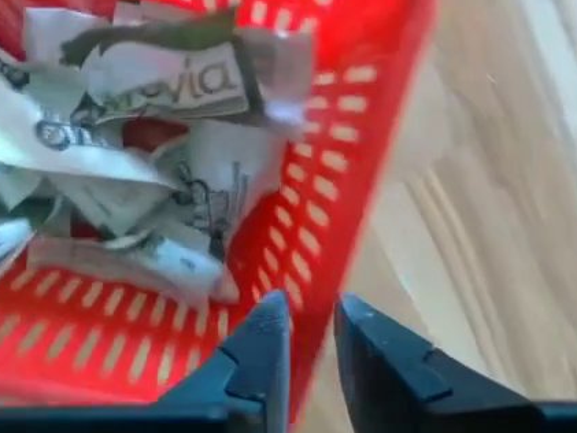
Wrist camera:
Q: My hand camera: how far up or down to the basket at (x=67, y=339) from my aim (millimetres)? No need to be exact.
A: 12 mm down
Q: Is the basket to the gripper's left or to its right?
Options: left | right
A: left
